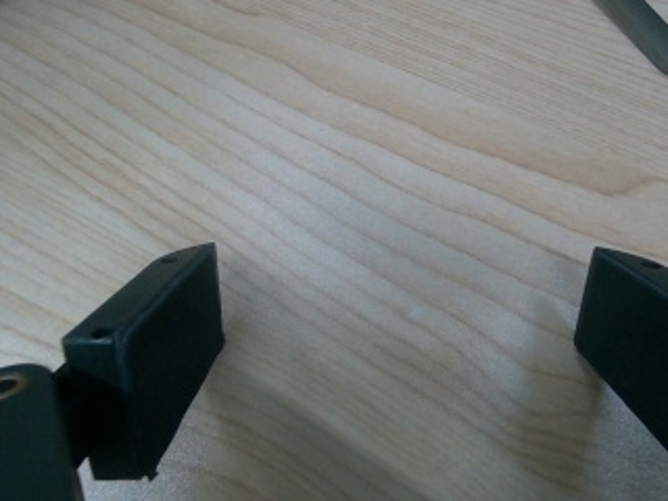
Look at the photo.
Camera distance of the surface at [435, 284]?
11.1 centimeters.
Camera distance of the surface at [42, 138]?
13.8 centimeters.
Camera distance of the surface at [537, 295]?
10.8 centimeters.
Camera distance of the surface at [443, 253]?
11.4 centimeters.
